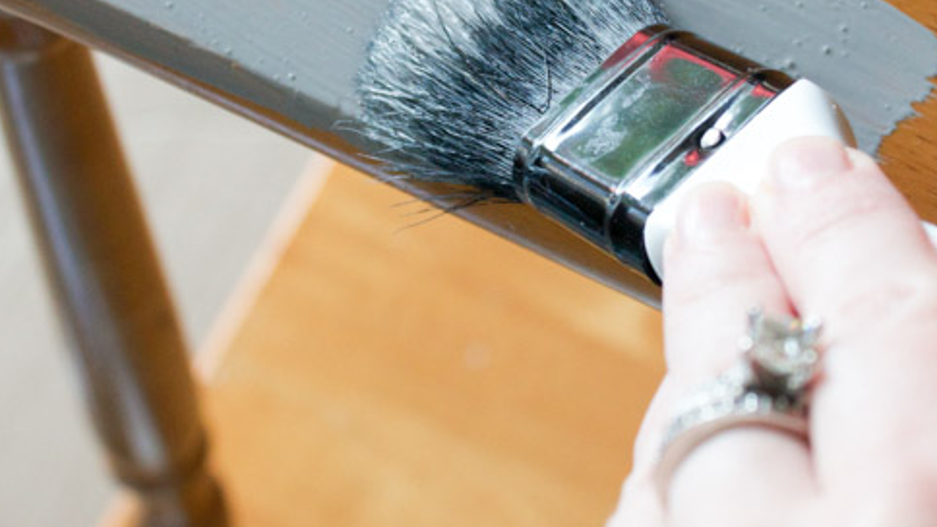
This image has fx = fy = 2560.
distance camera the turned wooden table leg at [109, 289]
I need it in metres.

Around 0.604 meters

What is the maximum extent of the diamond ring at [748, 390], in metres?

Around 0.029 meters

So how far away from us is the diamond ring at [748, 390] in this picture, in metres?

Around 0.348 meters

